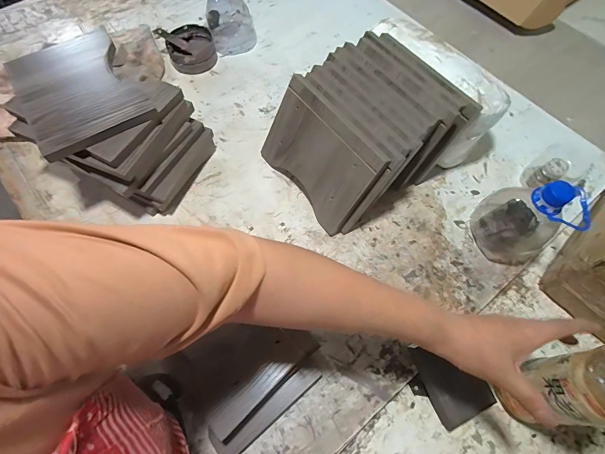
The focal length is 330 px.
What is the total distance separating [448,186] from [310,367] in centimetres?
36.9

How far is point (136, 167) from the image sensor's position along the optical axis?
1.450 ft

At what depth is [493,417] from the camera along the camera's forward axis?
42.4 cm

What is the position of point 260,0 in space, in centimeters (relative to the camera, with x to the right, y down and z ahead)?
(-9.9, -54.0, 78.3)

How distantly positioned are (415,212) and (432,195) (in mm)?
47

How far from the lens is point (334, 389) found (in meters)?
0.42

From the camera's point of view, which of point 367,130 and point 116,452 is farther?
point 367,130

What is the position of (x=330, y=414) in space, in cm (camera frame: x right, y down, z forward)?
(3.5, 23.1, 40.5)

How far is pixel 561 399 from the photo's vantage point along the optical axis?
32.9 cm

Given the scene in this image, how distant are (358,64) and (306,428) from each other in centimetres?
50.4

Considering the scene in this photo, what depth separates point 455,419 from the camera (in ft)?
1.33

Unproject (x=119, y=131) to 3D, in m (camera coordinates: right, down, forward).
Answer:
(-0.241, -0.126, 0.433)

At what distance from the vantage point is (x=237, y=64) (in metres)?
0.69

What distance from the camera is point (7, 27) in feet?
2.42

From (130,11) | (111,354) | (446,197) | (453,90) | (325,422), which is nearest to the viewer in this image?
(111,354)

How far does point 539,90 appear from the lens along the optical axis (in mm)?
668

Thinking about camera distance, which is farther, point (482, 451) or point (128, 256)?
point (482, 451)

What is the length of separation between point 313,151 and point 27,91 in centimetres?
40.5

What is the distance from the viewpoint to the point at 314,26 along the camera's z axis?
722mm

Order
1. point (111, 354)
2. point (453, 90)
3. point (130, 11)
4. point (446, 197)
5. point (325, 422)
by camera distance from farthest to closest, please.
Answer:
point (130, 11)
point (446, 197)
point (453, 90)
point (325, 422)
point (111, 354)

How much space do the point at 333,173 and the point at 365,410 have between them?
0.31 m

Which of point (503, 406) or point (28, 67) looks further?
point (28, 67)

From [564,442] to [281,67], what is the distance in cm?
75.2
